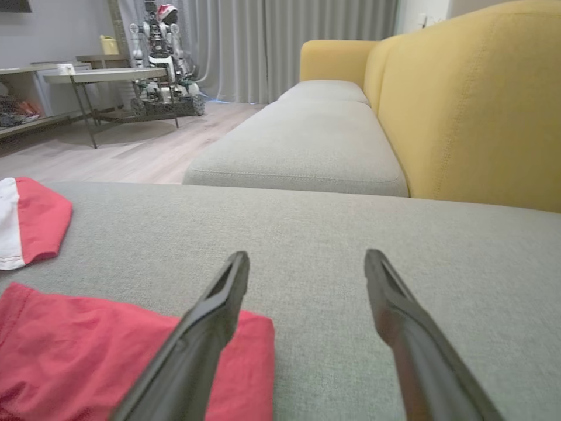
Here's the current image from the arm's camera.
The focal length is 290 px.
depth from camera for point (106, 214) 413 mm
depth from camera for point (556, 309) 241 mm
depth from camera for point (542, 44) 399 mm
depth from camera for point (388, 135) 959 mm
